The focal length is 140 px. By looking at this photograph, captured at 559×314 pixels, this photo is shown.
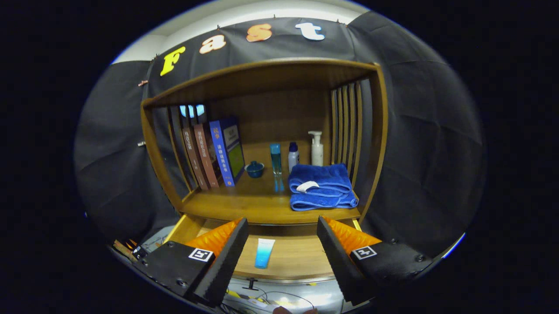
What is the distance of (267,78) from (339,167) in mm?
343

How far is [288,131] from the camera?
1.854 ft

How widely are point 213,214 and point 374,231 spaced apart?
3.337ft

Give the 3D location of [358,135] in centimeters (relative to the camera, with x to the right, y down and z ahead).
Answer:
(19.3, -7.9, 32.1)

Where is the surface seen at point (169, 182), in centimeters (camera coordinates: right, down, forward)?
(-32.2, 6.4, 30.9)

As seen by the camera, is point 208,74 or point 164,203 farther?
point 164,203

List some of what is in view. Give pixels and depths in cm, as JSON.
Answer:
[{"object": "white pump bottle", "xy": [316, 148], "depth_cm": 49.1}, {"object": "pulled-out drawer", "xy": [301, 257], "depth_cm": 29.2}, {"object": "folded blue towel", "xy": [322, 188], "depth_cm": 34.4}, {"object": "small tube", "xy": [264, 253], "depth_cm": 30.1}, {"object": "dark cap", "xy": [293, 146], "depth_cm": 50.3}, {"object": "small blue lidded bowl", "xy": [254, 168], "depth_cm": 52.2}]

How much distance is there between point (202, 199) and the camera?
411 mm

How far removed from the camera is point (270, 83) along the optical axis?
0.342m

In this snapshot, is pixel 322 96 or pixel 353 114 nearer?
pixel 353 114

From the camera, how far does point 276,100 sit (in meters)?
0.515

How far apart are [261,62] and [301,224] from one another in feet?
1.270

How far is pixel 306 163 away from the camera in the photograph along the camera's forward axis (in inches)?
24.19

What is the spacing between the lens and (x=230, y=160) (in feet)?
1.576

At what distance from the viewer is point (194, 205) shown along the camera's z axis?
1.235ft

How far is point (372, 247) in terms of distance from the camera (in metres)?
0.065

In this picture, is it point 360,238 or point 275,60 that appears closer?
point 360,238

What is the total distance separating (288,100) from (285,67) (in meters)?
0.322
